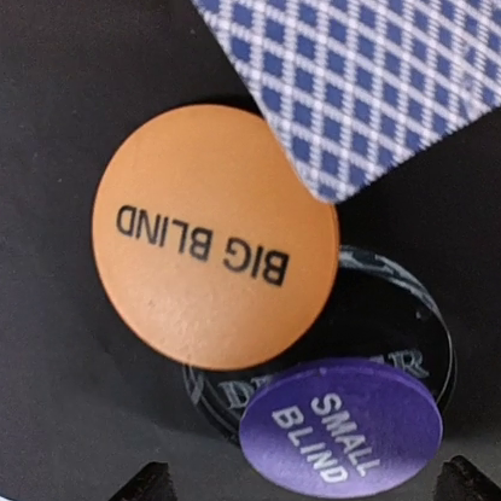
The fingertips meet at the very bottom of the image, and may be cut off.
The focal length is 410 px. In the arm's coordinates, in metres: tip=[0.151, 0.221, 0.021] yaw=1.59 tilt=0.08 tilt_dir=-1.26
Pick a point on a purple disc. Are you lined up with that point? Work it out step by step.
Purple disc: at (344, 426)
Spot straight below the gripper: (306, 478)
Offset right in the picture ≈ 0.008 m
Offset up in the picture ≈ 0.021 m
Picture right, in the arm's axes = (cos(yaw), sin(yaw)) = (cos(1.59), sin(1.59)) = (-0.019, 1.000)
Picture up, in the arm's axes = (-sin(yaw), cos(yaw)) = (-1.000, -0.019)
Move = offset right · picture right + offset up · picture up = 0.008 · (-0.019, 1.000) + 0.021 · (-1.000, -0.019) = (-0.021, 0.008) m
Target = tip + move = (0.151, 0.221) + (-0.021, 0.008) = (0.130, 0.229) m
Distance to move = √((-0.021)² + 0.008²) = 0.022 m
Lined up (within 0.02 m)? 0.022 ≥ 0.02, so no
